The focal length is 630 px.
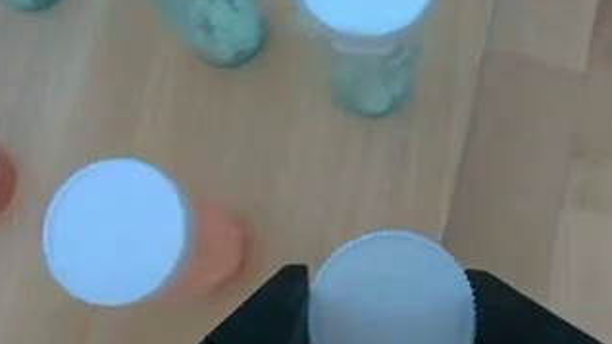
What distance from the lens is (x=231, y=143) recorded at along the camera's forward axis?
175 millimetres

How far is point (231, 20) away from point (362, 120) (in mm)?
44

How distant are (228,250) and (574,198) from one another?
0.392 ft

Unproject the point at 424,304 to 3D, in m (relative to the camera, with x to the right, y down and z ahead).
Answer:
(0.018, 0.020, 0.091)

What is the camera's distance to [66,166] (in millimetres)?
179

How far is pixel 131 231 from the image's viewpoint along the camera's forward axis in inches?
4.35

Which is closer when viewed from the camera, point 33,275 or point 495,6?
point 33,275

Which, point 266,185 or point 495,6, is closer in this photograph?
point 266,185

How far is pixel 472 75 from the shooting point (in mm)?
172

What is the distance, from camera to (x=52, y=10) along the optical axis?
188 millimetres

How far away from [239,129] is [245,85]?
0.042 ft

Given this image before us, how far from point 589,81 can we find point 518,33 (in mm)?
30

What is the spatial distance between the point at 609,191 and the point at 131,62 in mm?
158

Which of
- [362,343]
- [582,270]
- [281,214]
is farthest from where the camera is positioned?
[582,270]

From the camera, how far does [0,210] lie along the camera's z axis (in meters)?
0.178

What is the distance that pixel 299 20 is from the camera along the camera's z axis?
0.589 feet

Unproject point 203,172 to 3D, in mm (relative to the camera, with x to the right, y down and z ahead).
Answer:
(-28, 0, 175)

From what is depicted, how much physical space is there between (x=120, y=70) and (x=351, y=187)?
0.075 metres

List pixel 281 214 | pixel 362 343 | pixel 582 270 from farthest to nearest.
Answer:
pixel 582 270
pixel 281 214
pixel 362 343

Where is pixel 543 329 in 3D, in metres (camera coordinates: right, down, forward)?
(0.030, 0.020, 0.076)

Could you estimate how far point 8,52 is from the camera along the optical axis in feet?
0.615

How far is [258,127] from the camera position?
6.90 inches
